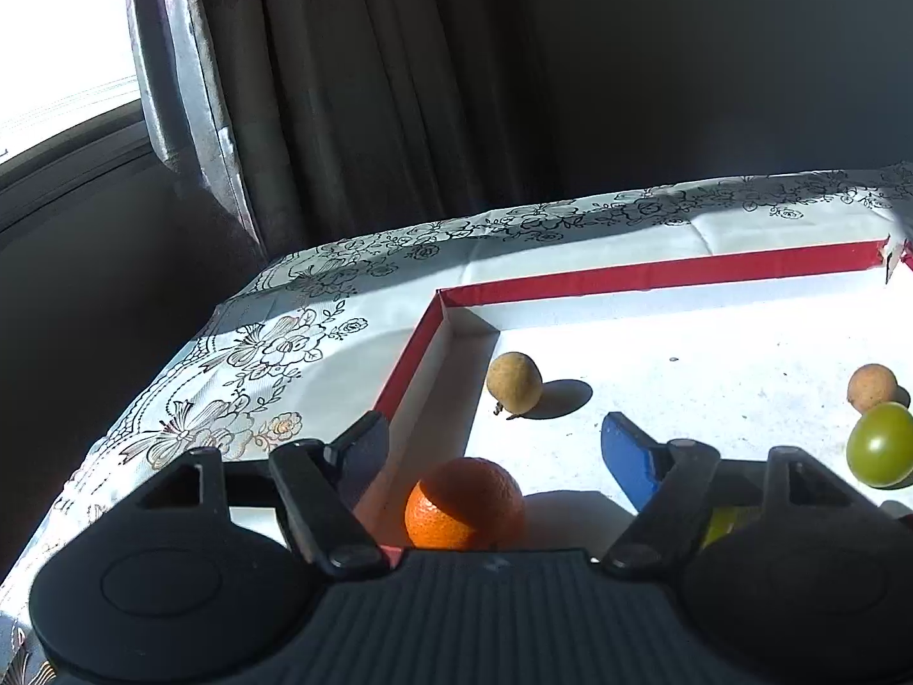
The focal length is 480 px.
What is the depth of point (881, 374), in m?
0.165
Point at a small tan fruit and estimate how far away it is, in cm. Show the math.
Pixel: (514, 382)
Opposite edges: (504, 354), (525, 413)
Apparent size = √((525 - 504)² + (413 - 354)²) = 63 px
Physical size ≈ 3.1 cm
Distance from the camera = focal length × physical size / apparent size = 480 × 3.1 / 63 = 23.6 cm
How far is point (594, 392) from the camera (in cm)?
24.3
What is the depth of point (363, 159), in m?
0.687
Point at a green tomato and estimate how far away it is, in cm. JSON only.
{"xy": [887, 440], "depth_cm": 13.2}
